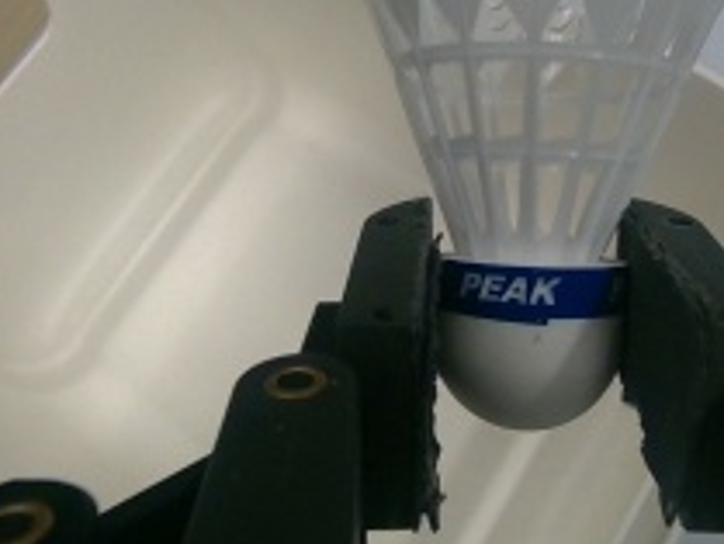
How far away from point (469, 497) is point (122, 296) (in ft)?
0.563

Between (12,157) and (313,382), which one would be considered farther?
(12,157)

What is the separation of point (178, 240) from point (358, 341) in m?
0.280

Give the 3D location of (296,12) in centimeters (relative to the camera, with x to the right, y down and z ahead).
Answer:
(-2.3, -9.3, 26.8)

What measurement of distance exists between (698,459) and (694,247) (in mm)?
26

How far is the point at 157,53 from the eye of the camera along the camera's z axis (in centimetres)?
31.8

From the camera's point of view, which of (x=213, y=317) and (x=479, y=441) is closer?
(x=479, y=441)

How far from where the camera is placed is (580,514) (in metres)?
0.273

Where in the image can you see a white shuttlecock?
(542, 112)

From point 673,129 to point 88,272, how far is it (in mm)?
259

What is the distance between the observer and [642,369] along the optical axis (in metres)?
0.088

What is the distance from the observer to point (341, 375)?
0.073 meters

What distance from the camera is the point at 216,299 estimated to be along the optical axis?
33.4 cm

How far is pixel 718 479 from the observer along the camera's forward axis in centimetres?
7.6

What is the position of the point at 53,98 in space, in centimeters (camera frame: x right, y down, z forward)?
(-11.6, -6.7, 29.9)

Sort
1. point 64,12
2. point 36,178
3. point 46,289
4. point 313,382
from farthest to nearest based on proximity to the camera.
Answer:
point 46,289, point 36,178, point 64,12, point 313,382

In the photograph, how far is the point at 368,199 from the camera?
0.326 metres

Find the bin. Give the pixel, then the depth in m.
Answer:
(19, 233), 0.317 m

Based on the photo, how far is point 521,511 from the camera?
27.9 centimetres
